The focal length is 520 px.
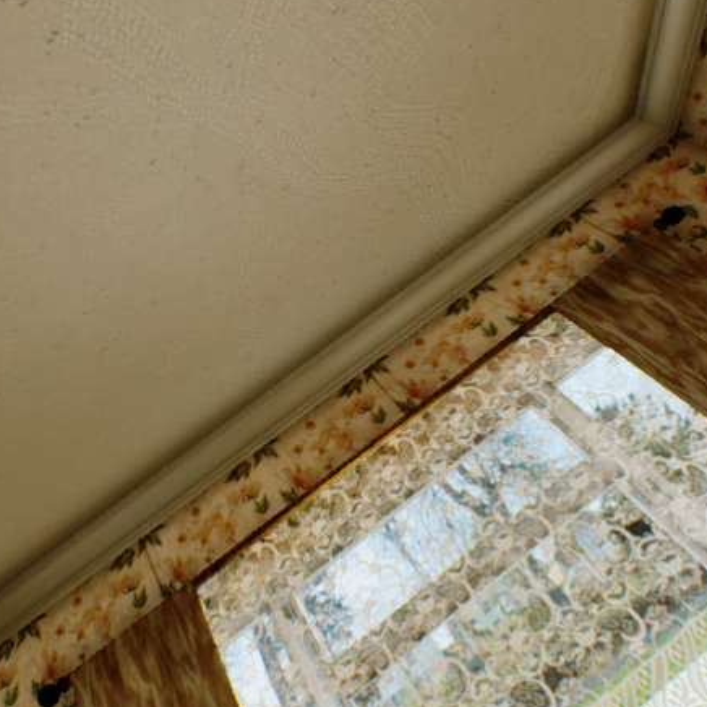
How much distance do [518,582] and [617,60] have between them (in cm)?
7102

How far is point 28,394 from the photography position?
217 centimetres

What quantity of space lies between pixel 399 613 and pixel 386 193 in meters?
2.04

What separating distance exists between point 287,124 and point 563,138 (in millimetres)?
1917

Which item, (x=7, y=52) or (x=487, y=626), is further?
(x=487, y=626)

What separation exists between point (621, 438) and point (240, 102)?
6946cm

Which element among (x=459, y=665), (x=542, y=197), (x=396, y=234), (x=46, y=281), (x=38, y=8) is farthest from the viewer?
(x=459, y=665)

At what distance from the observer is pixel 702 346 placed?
2.58 metres

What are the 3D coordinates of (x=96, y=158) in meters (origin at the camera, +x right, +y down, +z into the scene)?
(-0.90, -0.68, 1.73)

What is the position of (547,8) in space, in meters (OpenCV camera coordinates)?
(0.90, -1.62, 2.47)

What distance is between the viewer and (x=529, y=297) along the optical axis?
309cm

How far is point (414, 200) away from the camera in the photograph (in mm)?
2780

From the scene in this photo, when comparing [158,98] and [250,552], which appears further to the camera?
[250,552]

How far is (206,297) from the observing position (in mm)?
2394

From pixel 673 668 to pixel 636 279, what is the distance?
2787 inches

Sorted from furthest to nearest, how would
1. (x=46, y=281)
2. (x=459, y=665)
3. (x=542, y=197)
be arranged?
1. (x=459, y=665)
2. (x=542, y=197)
3. (x=46, y=281)

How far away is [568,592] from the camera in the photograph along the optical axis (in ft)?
206

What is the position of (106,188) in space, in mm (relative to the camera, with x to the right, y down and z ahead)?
(-903, -600, 1811)

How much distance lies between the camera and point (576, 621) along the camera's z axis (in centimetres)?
6172

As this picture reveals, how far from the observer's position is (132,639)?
99.9 inches

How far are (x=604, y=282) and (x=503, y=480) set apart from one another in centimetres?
6862

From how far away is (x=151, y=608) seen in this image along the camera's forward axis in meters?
2.71

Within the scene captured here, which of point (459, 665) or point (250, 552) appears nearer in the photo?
point (250, 552)
